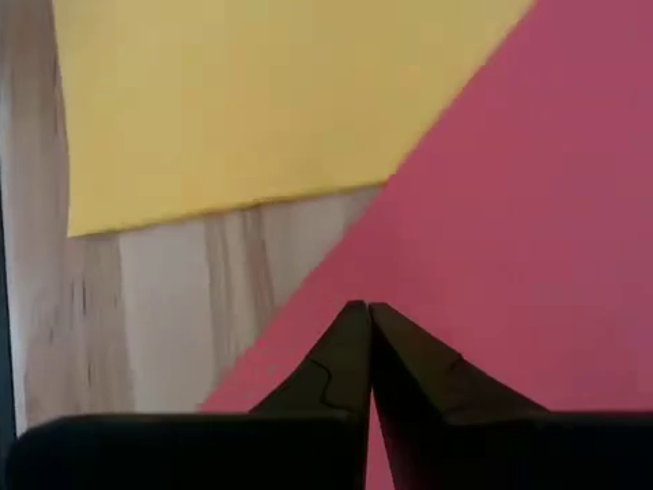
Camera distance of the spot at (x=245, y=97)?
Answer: 16.1 centimetres
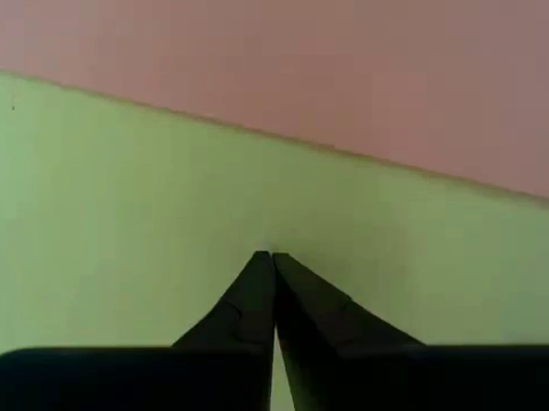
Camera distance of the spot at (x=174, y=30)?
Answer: 9.8 centimetres
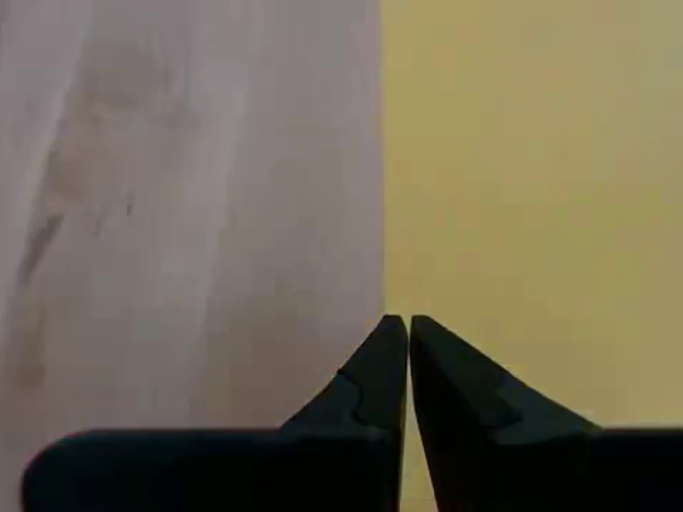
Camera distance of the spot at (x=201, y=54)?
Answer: 13.1 centimetres
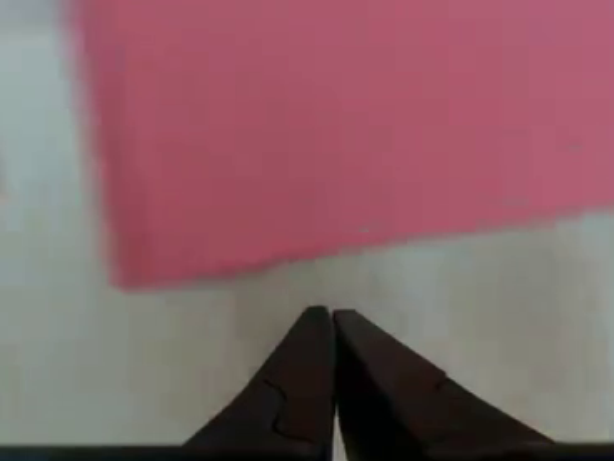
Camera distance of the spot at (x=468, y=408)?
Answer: 6.6 centimetres
